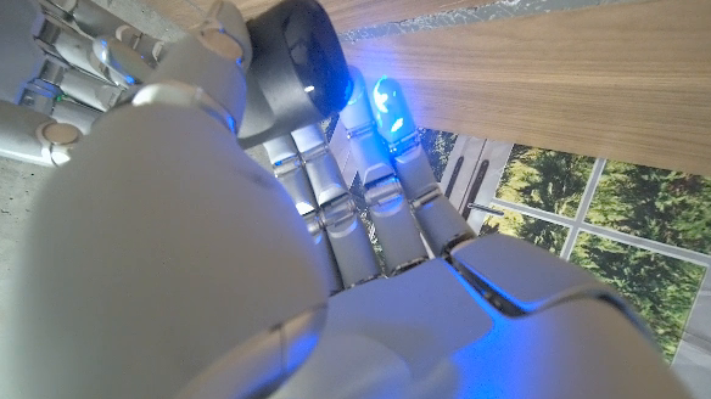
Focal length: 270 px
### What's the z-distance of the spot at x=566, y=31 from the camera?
approx. 21.5 centimeters

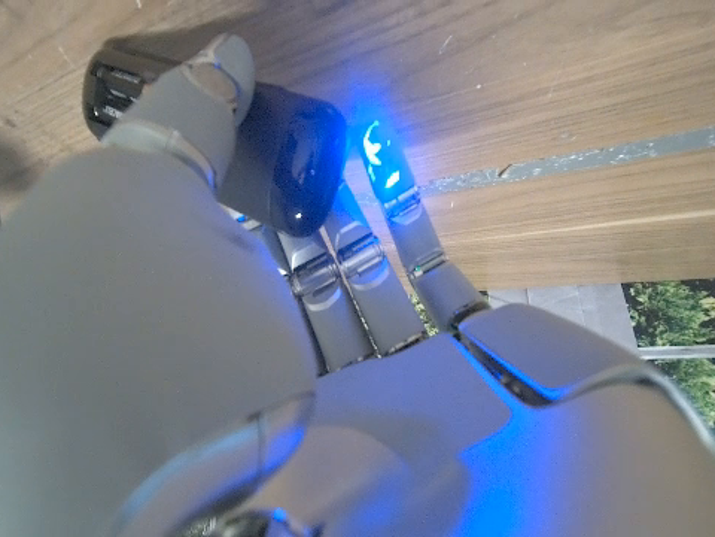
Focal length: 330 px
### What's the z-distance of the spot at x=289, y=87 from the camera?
approx. 17.0 centimeters

